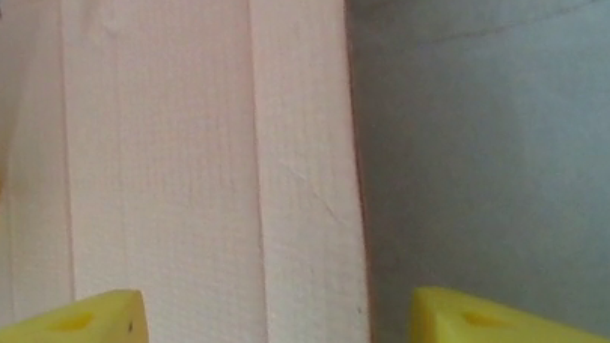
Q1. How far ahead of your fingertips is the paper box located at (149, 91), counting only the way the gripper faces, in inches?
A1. 3.2 in.

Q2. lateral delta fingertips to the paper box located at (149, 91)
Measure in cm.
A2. Left: 3.4 cm.

